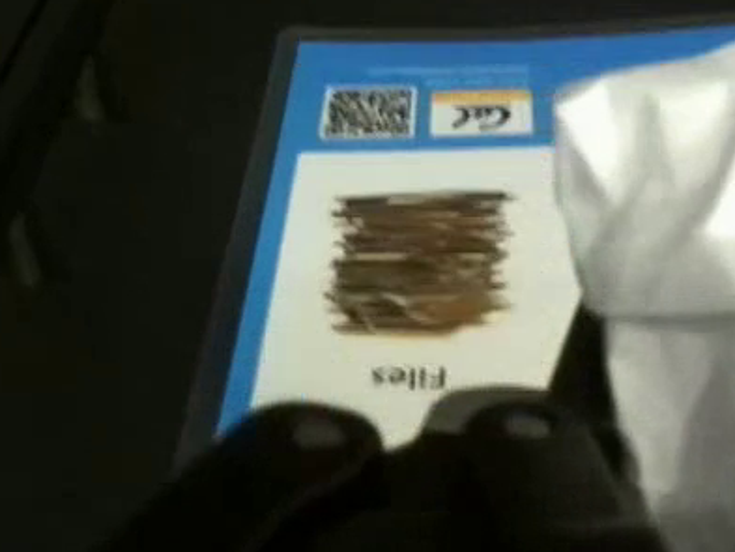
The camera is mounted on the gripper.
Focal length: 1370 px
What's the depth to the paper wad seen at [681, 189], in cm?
14.5

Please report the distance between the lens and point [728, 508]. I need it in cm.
13.8

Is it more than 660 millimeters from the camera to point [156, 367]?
Nope.

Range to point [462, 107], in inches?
16.1

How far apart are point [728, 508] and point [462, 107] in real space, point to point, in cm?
28.0

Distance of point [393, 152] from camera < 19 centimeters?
Nope.

